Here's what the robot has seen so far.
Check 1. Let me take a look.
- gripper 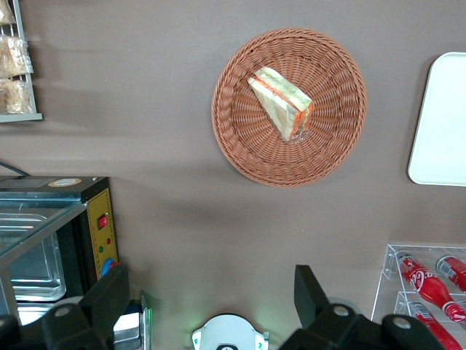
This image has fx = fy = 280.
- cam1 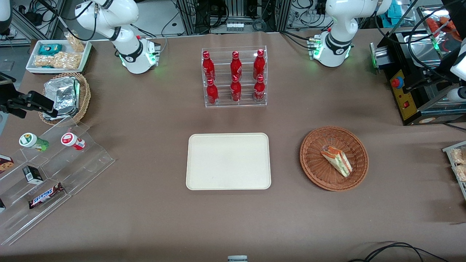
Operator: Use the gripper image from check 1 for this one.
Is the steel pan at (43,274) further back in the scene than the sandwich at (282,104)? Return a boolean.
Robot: true
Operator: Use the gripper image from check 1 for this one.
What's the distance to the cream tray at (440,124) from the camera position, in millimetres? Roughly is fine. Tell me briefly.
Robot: Maybe 581mm.
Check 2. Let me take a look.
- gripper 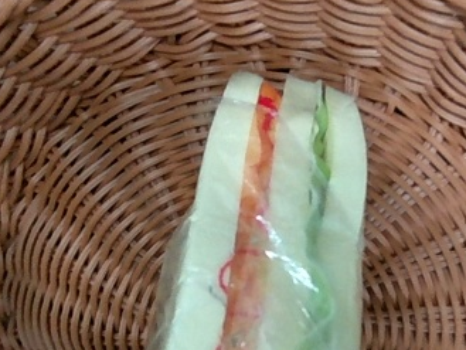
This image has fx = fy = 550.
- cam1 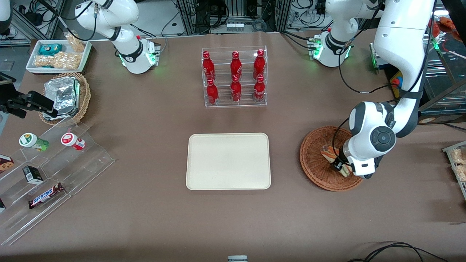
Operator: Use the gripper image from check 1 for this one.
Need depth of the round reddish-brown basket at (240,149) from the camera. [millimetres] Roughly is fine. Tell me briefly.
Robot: Close to 585mm.
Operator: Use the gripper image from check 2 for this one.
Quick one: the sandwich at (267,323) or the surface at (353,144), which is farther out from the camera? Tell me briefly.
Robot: the surface at (353,144)
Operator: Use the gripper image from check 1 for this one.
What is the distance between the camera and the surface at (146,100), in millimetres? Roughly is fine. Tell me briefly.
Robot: It's about 589mm away.
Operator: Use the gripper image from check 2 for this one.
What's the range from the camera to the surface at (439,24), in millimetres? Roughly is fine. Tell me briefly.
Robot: Its depth is about 161mm.
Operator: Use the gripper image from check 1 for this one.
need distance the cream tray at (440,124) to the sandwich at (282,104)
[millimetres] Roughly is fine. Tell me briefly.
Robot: roughly 360mm
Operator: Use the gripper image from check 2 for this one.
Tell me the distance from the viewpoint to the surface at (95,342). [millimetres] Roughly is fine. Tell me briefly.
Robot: Looks like 231mm.
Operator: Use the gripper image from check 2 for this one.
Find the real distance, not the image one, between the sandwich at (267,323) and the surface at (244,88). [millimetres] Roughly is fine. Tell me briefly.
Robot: Close to 85mm.
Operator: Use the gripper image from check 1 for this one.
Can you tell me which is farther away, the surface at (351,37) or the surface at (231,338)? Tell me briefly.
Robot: My answer is the surface at (231,338).
